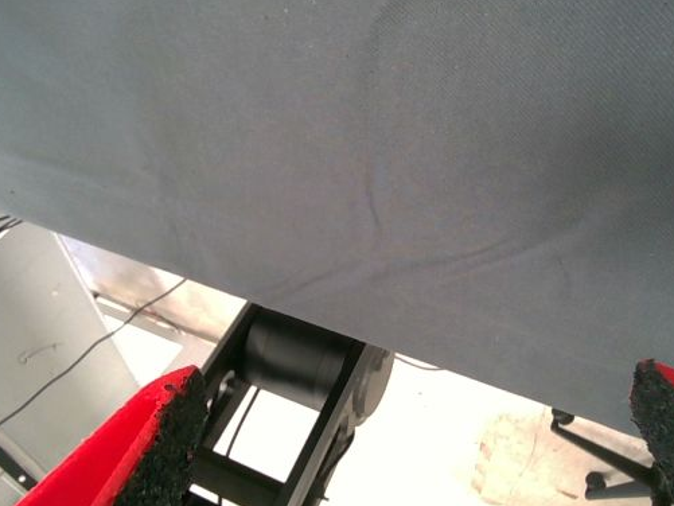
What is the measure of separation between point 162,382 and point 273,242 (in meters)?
0.17

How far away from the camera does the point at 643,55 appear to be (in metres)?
0.14

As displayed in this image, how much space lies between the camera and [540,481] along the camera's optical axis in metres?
1.90

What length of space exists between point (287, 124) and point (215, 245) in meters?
0.10

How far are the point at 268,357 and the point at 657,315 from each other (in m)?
0.49

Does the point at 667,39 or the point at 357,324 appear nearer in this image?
the point at 667,39

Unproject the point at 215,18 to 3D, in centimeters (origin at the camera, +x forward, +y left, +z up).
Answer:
(19.4, 4.4, 8.6)

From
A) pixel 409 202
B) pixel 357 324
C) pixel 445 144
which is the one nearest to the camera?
pixel 445 144

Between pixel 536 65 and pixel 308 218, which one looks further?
pixel 308 218

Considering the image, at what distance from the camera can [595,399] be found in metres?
0.23

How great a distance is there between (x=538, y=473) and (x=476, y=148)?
202.8cm

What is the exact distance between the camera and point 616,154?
0.16 m

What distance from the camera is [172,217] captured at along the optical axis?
11.28 inches

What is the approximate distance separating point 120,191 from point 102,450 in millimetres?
244

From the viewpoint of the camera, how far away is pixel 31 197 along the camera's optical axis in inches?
13.51

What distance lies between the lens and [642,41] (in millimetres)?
135

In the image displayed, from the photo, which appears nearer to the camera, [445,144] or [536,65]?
[536,65]

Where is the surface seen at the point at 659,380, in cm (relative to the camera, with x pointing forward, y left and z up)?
(8.6, -5.6, -2.2)

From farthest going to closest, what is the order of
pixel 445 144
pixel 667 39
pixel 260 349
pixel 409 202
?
1. pixel 260 349
2. pixel 409 202
3. pixel 445 144
4. pixel 667 39

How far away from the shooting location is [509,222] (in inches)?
7.56

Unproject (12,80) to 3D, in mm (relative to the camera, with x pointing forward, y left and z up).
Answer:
(273, 164, 88)

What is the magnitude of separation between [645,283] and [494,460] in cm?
200.1

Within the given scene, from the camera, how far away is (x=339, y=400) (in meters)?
0.55
